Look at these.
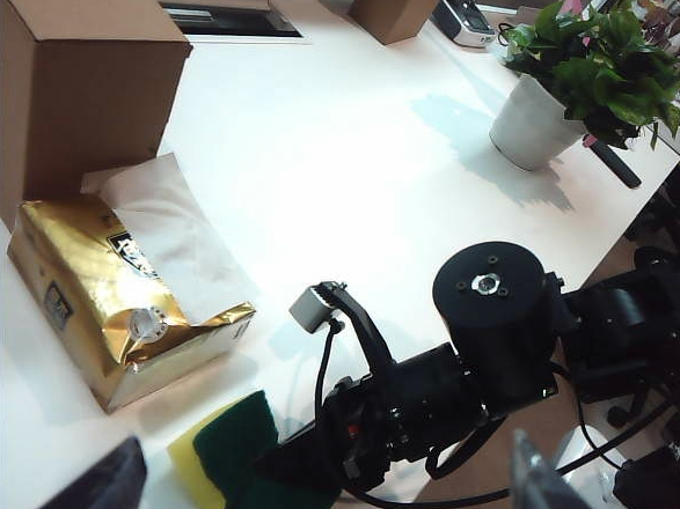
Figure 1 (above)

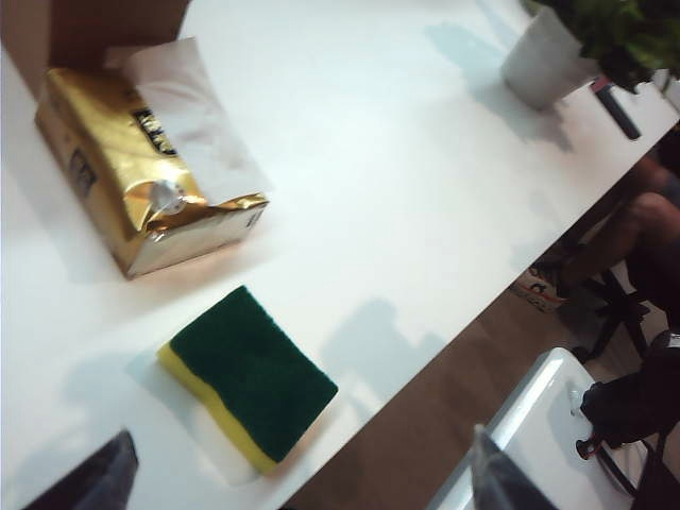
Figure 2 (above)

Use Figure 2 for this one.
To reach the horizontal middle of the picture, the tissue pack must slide right.
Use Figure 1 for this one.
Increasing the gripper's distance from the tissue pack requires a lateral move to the right.
